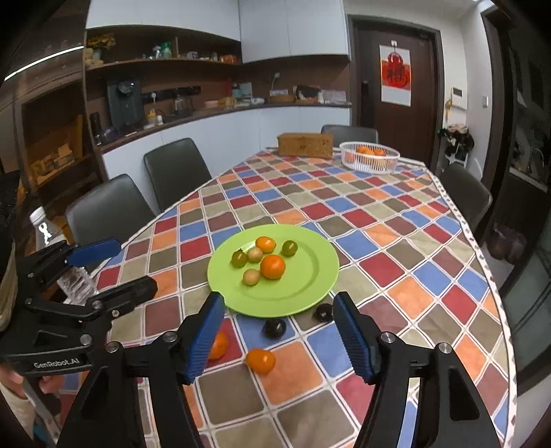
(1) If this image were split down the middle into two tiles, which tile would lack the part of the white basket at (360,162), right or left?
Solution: Left.
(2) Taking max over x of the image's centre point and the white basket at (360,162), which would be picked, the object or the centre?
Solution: The object.
